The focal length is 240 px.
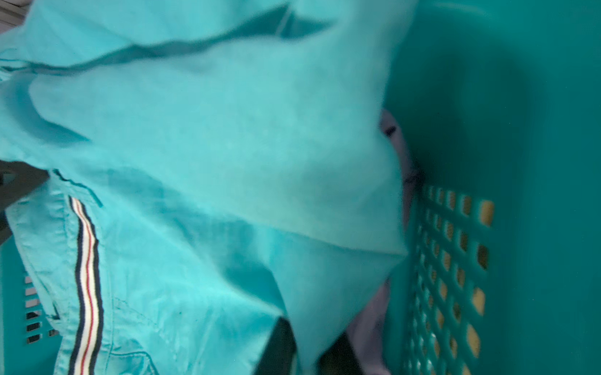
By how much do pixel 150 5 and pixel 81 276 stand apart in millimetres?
169

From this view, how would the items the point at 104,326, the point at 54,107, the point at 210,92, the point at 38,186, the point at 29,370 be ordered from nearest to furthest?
the point at 210,92
the point at 54,107
the point at 38,186
the point at 104,326
the point at 29,370

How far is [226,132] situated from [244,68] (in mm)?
16

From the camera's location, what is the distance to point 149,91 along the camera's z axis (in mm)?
76

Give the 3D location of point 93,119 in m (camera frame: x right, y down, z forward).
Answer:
(-0.076, -0.023, 0.090)

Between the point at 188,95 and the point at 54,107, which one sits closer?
the point at 188,95

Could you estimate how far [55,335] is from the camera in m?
0.206

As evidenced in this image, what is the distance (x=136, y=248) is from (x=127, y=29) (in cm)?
10.2

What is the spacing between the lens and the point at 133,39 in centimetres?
8.3

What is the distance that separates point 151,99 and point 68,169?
7.5 cm

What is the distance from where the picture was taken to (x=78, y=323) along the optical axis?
17.4 centimetres

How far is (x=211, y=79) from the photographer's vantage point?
66mm

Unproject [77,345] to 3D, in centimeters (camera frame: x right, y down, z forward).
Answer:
(-16.2, 10.8, 17.7)

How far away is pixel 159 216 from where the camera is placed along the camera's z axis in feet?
0.347

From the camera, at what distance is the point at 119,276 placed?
15.0 centimetres

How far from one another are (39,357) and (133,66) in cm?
26.1

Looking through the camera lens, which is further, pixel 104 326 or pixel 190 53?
pixel 104 326

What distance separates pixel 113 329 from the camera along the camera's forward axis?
0.546 ft

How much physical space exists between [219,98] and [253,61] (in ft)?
0.043

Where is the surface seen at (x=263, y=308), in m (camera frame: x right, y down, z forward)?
(-0.017, 0.052, 0.112)

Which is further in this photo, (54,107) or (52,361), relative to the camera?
(52,361)

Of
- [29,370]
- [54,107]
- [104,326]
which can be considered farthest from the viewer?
[29,370]

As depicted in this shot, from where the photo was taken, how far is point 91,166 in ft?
0.359
